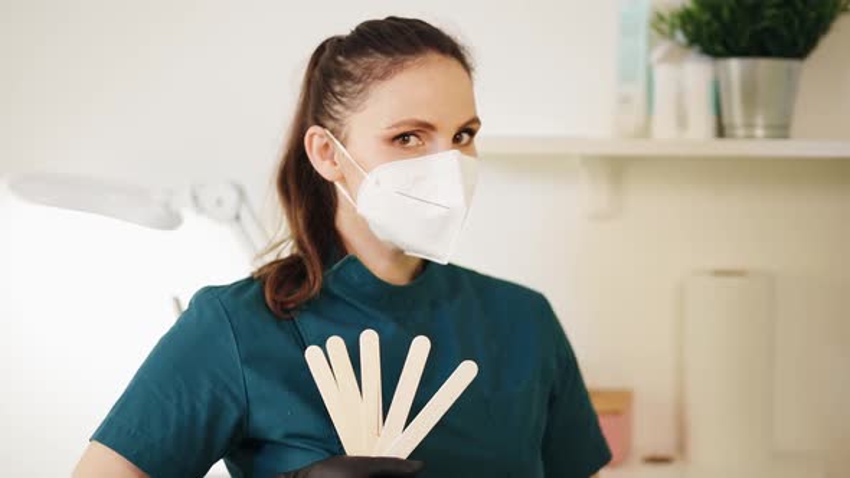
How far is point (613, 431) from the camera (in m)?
1.702
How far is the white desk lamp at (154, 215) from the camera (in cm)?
137.1
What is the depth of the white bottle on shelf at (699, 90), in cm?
163.4
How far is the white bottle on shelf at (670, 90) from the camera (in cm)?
164.4
